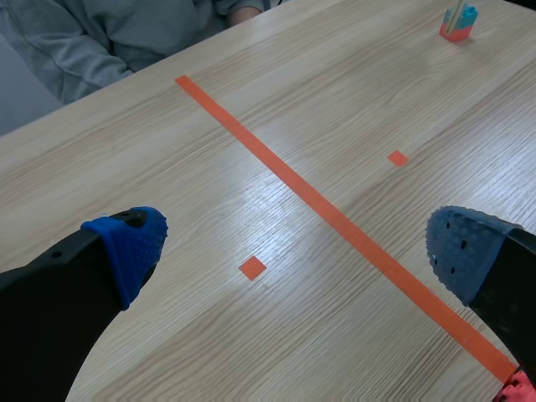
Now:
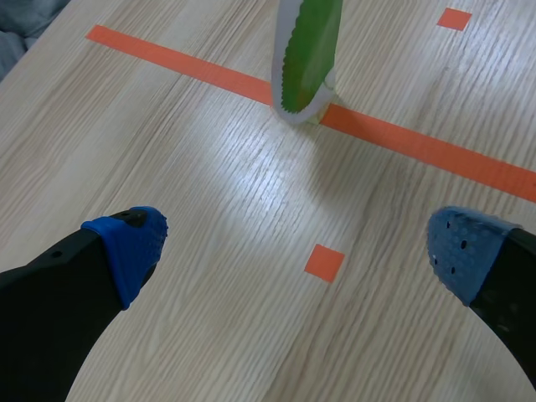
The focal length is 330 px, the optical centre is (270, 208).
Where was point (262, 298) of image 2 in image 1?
[206, 274]
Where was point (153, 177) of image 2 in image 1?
[175, 179]
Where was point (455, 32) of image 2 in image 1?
[395, 166]
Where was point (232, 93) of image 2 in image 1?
[247, 149]
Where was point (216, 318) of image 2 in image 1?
[173, 276]
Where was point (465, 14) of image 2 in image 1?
[406, 158]
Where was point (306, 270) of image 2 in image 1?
[240, 268]
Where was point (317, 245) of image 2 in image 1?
[253, 256]
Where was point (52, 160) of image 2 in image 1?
[118, 145]
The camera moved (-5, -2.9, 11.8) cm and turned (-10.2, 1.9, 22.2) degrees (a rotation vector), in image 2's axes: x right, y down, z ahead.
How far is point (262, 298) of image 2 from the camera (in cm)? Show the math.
In image 1: (206, 274)
Lens distortion: small
Without the rotation = (206, 274) rotated by (10.2, -1.9, -22.2) degrees = (215, 237)
Disparity in y = 237 - 298 = -61 px
Pixels from centre = 237 - 208 = 29 px
Depth = (focal length · move down - pixels from centre · move ahead) / disparity = (330 · (-2.9) - 29 · 11.8) / (-61) = (-957 - 342.2) / (-61) = -1299.2 / (-61) = 21.3 cm
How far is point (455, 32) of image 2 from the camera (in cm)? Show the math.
In image 1: (395, 166)
Lens distortion: small
Without the rotation = (395, 166) rotated by (10.2, -1.9, -22.2) degrees = (351, 62)
Disparity in x = 351 - 455 = -104 px
Pixels from centre = 351 - 270 = 81 px
Depth = (focal length · move right - pixels from centre · move ahead) / disparity = (330 · (-5) - 81 · 11.8) / (-104) = (-1650 - 955.8) / (-104) = -2605.8 / (-104) = 25.1 cm
